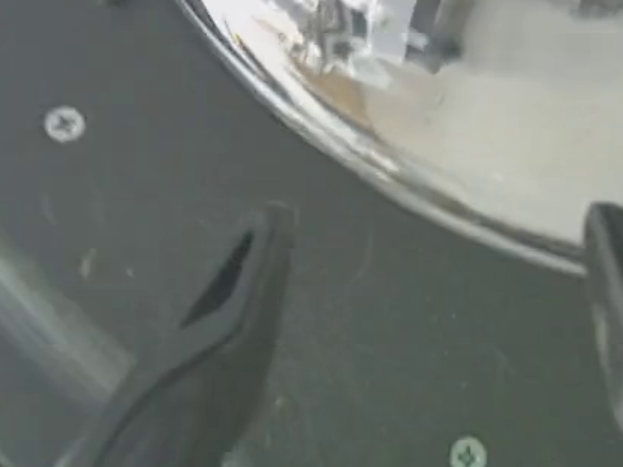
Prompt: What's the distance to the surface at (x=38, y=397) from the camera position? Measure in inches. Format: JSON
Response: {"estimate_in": 6.1}

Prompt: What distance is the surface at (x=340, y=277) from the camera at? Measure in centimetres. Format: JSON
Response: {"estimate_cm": 15.6}

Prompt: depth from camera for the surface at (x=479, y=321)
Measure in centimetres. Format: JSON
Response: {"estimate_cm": 15.6}

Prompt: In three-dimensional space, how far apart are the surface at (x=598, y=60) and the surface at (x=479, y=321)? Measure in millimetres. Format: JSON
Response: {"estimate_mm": 71}

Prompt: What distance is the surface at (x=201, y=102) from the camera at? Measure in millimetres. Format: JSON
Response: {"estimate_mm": 162}

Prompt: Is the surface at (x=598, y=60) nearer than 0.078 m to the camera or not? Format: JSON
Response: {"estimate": false}

